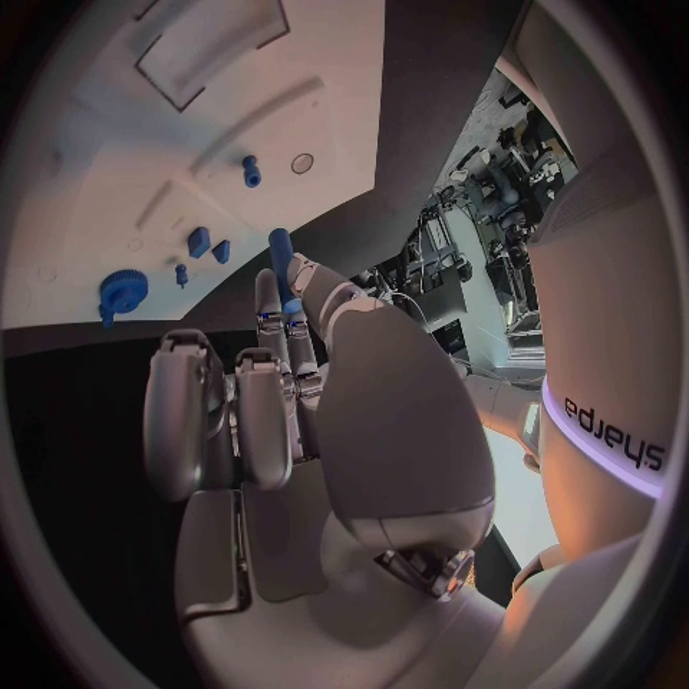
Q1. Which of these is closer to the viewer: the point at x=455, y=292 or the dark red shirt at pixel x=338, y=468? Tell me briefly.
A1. The camera can't see the dark red shirt from here.

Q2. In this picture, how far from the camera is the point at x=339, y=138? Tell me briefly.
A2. Estimated at 14.3 cm.

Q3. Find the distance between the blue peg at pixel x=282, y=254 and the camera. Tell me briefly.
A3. I'd estimate 13.3 cm.

